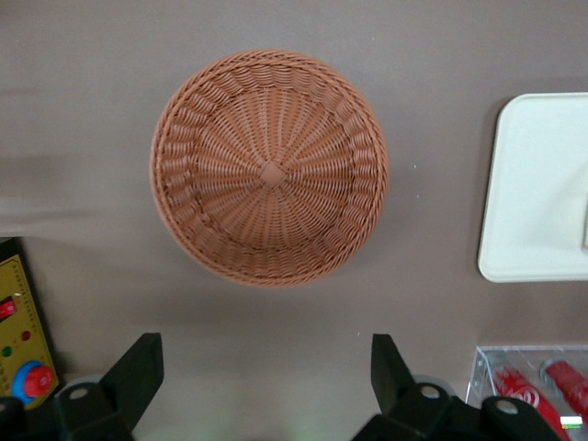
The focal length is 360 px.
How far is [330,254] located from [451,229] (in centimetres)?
18.8

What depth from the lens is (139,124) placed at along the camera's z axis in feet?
1.551

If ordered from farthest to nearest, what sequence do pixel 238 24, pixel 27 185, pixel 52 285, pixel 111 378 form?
pixel 52 285 > pixel 27 185 > pixel 238 24 > pixel 111 378

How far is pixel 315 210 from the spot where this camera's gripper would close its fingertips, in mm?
339

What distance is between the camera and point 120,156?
486 mm

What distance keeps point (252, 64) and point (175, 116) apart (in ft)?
0.357

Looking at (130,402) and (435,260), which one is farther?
(435,260)

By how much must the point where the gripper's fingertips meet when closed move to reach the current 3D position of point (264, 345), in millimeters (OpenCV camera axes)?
(-40, 144, 415)

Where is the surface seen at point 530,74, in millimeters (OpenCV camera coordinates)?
(302, -194, 456)

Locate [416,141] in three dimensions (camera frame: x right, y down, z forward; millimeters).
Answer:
(163, -113, 481)

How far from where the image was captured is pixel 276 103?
0.453 meters

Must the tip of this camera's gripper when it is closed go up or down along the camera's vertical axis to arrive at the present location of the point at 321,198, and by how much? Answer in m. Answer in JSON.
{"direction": "up", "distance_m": 0.089}

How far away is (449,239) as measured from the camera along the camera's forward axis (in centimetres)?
52.5

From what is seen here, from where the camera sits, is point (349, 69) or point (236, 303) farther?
point (236, 303)

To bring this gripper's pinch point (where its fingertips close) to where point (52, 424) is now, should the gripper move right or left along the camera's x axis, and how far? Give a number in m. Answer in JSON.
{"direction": "left", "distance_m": 0.053}

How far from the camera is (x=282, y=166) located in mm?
475

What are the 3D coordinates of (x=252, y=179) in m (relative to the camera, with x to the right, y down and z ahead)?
(-0.060, -0.062, 0.483)

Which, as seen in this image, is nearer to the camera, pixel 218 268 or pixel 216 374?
pixel 218 268

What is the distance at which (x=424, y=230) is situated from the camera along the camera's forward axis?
52.0 cm

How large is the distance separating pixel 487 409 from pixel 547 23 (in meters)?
0.523

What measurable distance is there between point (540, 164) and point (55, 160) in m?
0.669

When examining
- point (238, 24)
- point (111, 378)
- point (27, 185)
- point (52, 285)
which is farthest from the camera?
point (52, 285)

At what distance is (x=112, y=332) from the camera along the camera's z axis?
569 mm

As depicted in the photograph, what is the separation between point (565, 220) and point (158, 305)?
622 mm

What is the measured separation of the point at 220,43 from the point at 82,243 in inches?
13.64

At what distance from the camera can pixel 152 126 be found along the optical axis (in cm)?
47.4

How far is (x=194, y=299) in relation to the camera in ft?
1.813
